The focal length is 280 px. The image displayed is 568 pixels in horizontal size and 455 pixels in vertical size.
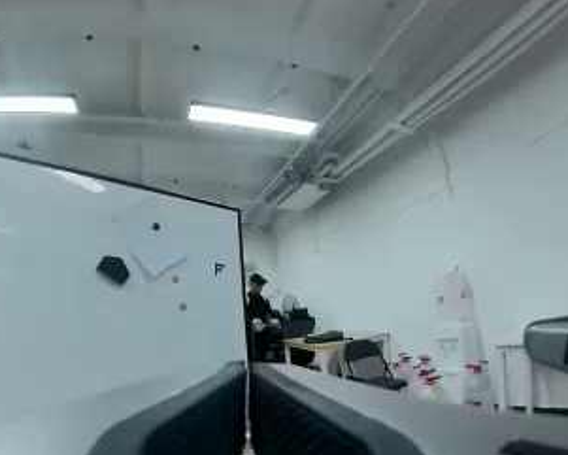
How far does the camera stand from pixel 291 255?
598.9 centimetres

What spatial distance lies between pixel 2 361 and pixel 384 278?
3804 mm

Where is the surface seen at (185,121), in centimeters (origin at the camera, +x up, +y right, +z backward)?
(138.4, -125.3, -341.9)

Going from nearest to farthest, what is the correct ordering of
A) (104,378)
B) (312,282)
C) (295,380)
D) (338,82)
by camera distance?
1. (295,380)
2. (104,378)
3. (338,82)
4. (312,282)

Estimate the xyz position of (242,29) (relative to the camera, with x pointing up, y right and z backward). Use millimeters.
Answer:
(1995, -372, -2492)

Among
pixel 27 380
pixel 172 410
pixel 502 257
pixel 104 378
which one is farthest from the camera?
pixel 502 257

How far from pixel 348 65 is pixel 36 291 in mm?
3450

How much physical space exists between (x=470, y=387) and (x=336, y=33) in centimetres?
365.3

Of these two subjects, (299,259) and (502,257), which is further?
(299,259)

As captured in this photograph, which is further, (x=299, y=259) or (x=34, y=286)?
(x=299, y=259)

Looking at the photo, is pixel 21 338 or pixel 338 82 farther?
pixel 338 82

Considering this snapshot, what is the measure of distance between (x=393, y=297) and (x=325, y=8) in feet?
10.97

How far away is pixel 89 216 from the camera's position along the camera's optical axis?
0.92 meters

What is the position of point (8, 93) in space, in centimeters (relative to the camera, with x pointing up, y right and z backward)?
(112.2, -223.6, -157.7)

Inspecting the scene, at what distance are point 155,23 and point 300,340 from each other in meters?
3.95

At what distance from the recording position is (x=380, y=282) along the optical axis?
3741 mm

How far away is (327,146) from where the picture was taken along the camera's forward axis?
157.68 inches

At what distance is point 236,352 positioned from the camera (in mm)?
1268

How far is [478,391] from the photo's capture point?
2070mm

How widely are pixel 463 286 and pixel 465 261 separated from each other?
0.26m

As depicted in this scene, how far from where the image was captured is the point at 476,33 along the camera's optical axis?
2.26m

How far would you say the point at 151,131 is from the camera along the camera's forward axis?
11.155 ft

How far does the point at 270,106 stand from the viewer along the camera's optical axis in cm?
365.1
